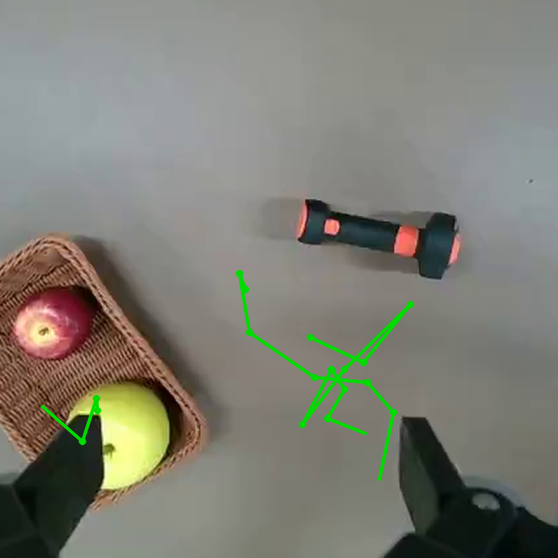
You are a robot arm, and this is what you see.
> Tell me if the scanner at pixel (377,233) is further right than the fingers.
Yes.
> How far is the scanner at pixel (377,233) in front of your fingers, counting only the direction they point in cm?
Roughly 40.3 centimeters.
